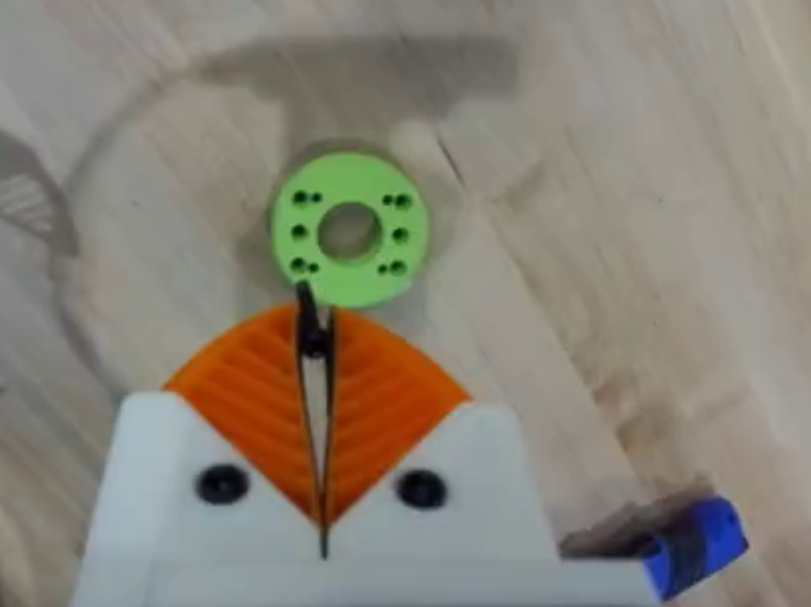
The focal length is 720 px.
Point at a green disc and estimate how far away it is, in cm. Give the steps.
Pixel: (349, 232)
Endpoints: (271, 229), (428, 229)
Size in pixels = 428 - 271 = 157 px
True size: about 8.9 cm
Distance = focal length * true size / size in pixels = 720 * 8.9 / 157 = 40.8 cm
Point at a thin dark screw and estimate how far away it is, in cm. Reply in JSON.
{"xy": [309, 335], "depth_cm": 18.6}
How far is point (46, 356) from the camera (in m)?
0.438
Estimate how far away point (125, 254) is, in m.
0.422
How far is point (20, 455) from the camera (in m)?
0.457
